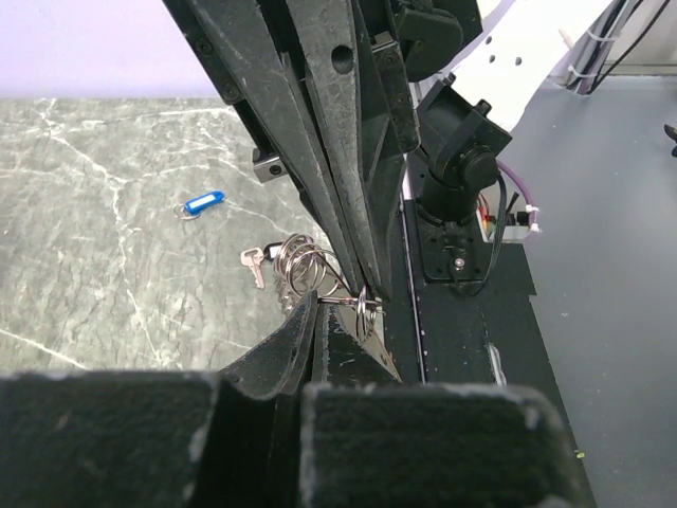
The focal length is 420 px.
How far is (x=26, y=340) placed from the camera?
398 mm

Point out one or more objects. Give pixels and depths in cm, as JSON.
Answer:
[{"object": "small silver key", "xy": [252, 265], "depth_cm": 44.8}]

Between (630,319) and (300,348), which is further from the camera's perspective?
(630,319)

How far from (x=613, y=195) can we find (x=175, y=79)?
65.1 centimetres

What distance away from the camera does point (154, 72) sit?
2.123ft

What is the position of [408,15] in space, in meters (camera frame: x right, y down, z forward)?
(0.037, -0.124, 0.211)

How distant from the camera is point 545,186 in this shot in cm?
51.2

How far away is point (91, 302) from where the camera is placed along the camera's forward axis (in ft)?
1.386

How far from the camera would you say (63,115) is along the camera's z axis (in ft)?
1.984

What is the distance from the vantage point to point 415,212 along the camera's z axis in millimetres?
482

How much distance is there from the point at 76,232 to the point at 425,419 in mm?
544

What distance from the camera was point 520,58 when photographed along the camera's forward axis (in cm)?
33.3

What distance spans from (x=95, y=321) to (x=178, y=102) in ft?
1.207

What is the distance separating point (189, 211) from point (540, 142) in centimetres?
46.8

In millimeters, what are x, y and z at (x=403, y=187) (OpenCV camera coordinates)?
(81, -84, 504)

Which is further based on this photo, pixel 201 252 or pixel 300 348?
pixel 201 252

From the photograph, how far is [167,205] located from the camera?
500mm

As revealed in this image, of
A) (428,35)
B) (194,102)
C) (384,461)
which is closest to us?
(384,461)
